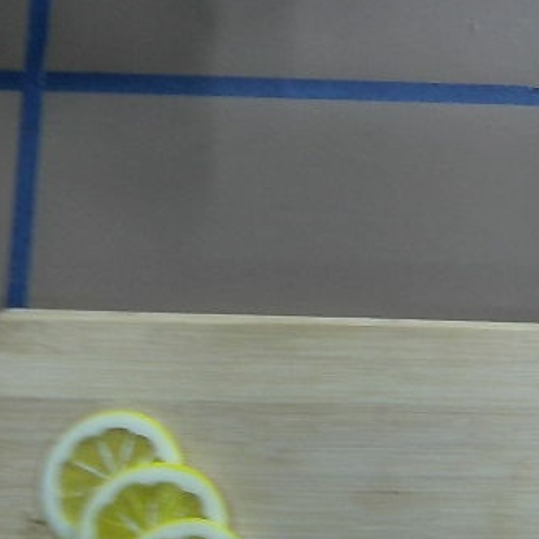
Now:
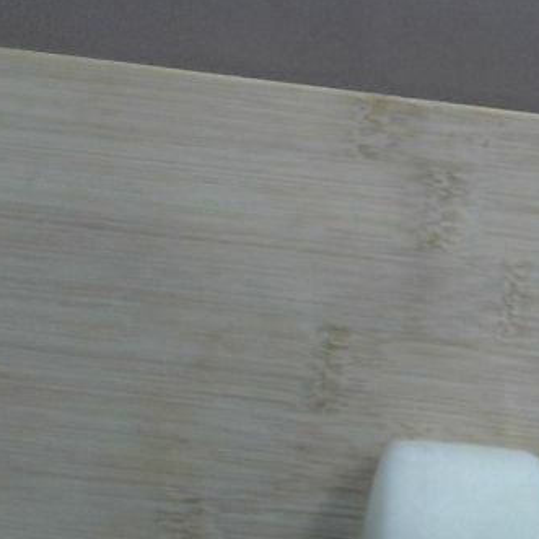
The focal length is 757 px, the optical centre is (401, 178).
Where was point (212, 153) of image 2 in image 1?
[506, 369]
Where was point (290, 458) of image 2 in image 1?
out of view
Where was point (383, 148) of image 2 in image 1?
out of view
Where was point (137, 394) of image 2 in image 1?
[484, 496]
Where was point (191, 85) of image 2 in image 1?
[491, 334]
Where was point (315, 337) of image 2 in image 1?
out of view
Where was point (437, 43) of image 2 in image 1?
out of view
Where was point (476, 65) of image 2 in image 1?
out of view
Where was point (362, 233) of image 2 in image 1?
out of view
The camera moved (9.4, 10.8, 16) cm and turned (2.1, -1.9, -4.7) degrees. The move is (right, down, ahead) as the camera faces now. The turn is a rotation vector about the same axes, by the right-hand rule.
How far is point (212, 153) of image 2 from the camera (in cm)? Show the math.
Match in image 1: (506, 369)
Lens distortion: small
With the camera's turn undone = (506, 369) rotated by (-2.1, 1.9, 4.7) degrees = (515, 409)
Parallax in x = 515 - 212 = 303 px
Pixels from centre = 515 - 401 = 114 px
Depth = (focal length × move right - pixels from centre × move ahead) / parallax = (757 × 9.4 - 114 × 16) / 303 = (7115.8 - 1824) / 303 = 5291.8 / 303 = 17.5 cm
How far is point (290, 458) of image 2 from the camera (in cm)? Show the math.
Match in image 1: out of view, so can't triangulate
Depth by eye ≈ 16.7 cm
